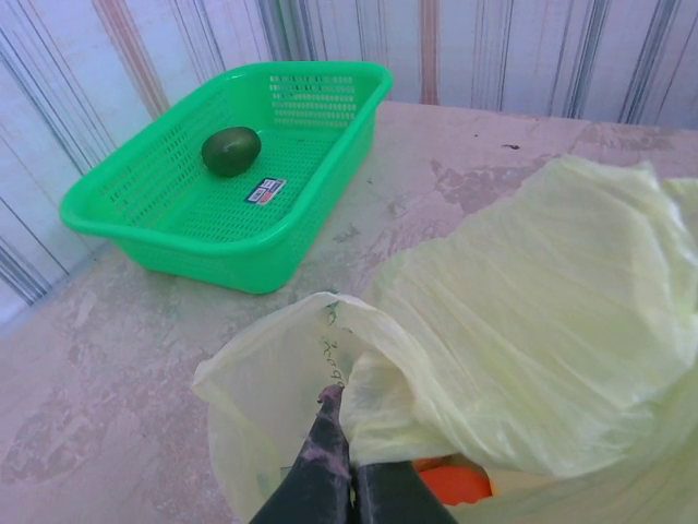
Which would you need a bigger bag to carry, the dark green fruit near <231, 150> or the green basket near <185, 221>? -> The green basket
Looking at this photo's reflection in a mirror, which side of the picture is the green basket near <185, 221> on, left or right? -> Right
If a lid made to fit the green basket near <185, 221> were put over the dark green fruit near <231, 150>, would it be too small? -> No
